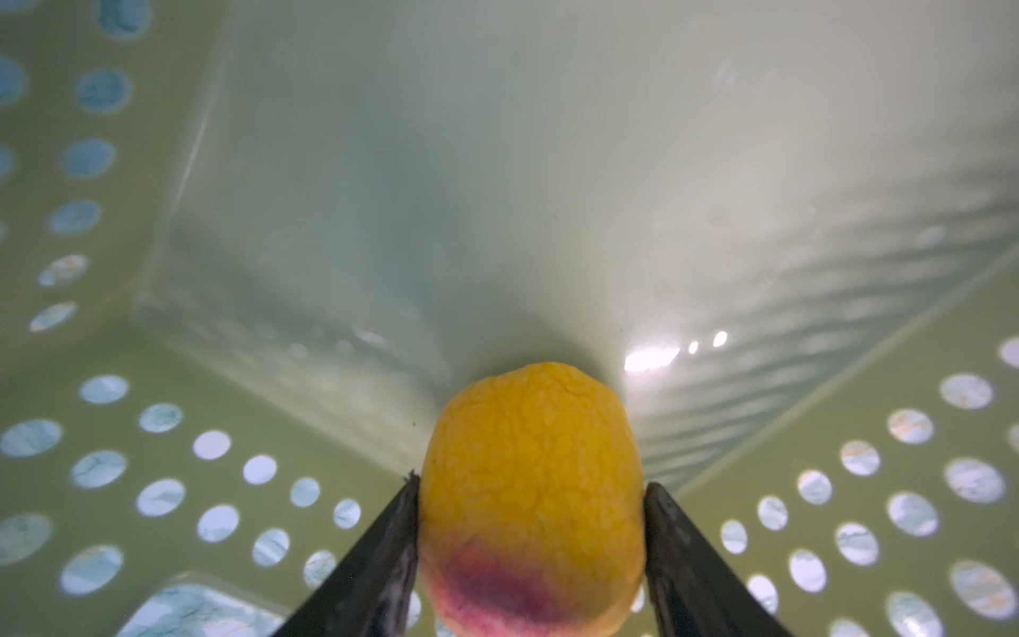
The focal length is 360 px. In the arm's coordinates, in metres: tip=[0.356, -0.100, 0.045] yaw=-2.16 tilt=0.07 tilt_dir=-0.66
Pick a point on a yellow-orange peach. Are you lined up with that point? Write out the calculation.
Yellow-orange peach: pixel (532, 496)
Spot straight below the gripper: (526, 501)
Error right in the image ≈ 0.000 m
Error up in the image ≈ 0.016 m
Image right, in the arm's axes = (cos(yaw), sin(yaw)) = (cos(-2.16), sin(-2.16)) = (-0.556, -0.831)
Image up, in the arm's axes = (-sin(yaw), cos(yaw)) = (0.831, -0.556)
Move = error right × image right + error up × image up = 0.000 × (-0.556, -0.831) + 0.016 × (0.831, -0.556) = (0.013, -0.009) m
New position = tip + move = (0.356, -0.100) + (0.013, -0.009) = (0.369, -0.109) m
Length of the move = √(0.013² + (-0.009)²) = 0.016 m
Lined up (within 0.02 m)? 0.016 < 0.02, so yes
